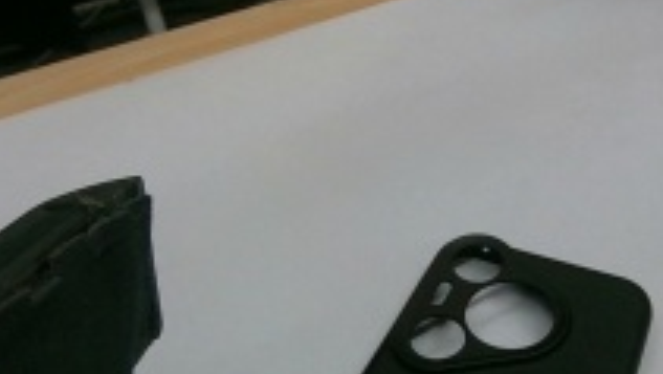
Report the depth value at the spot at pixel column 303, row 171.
0.314 meters
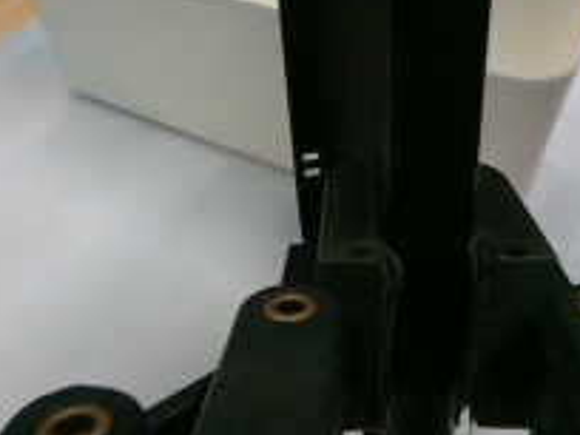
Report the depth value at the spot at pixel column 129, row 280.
0.275 meters
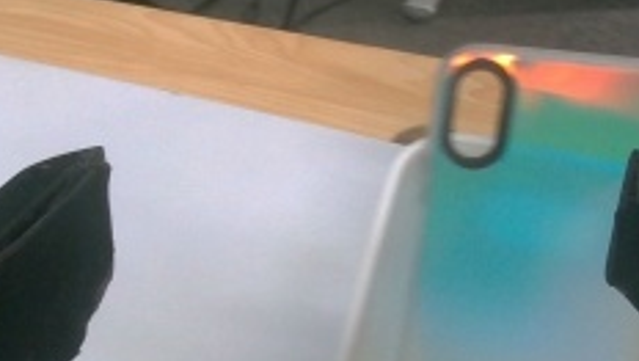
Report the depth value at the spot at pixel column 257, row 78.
0.388 meters
